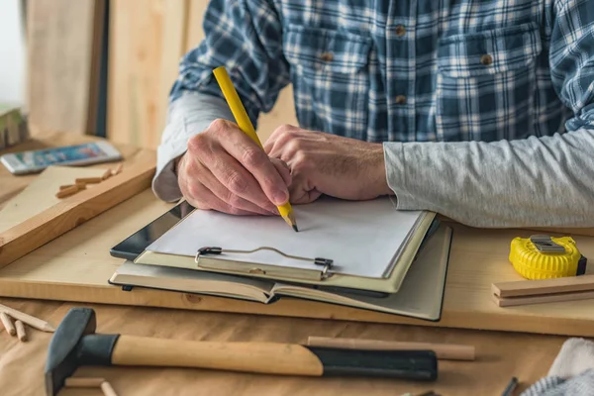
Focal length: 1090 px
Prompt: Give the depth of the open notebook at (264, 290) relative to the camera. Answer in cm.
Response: 96.1 cm.

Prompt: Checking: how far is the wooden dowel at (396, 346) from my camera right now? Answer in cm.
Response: 90.8 cm.

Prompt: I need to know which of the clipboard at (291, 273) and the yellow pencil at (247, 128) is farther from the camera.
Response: The yellow pencil.

